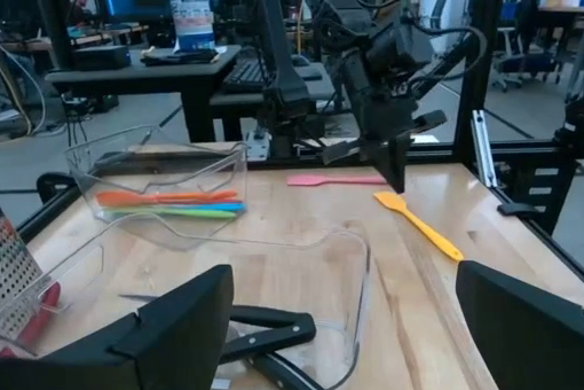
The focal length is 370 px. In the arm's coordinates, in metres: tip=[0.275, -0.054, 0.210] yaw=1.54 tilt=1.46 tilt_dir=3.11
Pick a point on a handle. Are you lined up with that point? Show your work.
Handle: at (440, 241)
Going straight down, the gripper lands: below the image
Error right in the image: about 0.161 m
Error up in the image: about 0.330 m
Image right, in the arm's axes = (cos(yaw), sin(yaw)) = (cos(1.54), sin(1.54)) = (0.031, 1.000)
Image up, in the arm's axes = (-sin(yaw), cos(yaw)) = (-1.000, 0.031)
Move = error right * image right + error up * image up = 0.161 * (0.031, 1.000) + 0.330 * (-1.000, 0.031) = (-0.325, 0.171) m
Goal = tip + move = (0.275, -0.054) + (-0.325, 0.171) = (-0.050, 0.117) m
Distance to move = sqrt((-0.325)^2 + 0.171^2) = 0.367 m
Lined up (within 0.02 m)? 0.367 >= 0.02, so no
